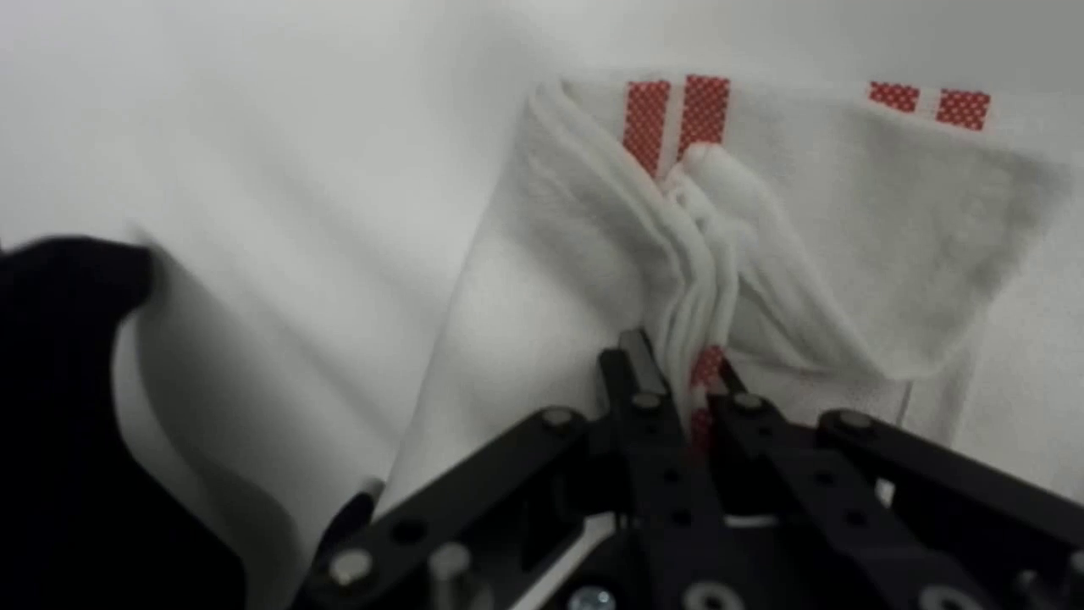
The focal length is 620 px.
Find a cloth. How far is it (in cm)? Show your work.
Position in the image: (799, 225)
Edge pixels: (455, 296), (1050, 223)
Size in the image = √((1050 − 455)² + (296 − 223)²) = 599 px
Physical size ≈ 15.1 cm
Distance from the camera = focal length × physical size / size in the image = 620 × 15.1 / 599 = 15.6 cm
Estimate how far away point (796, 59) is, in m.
0.151
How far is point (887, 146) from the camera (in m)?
0.152
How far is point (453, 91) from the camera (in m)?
0.169
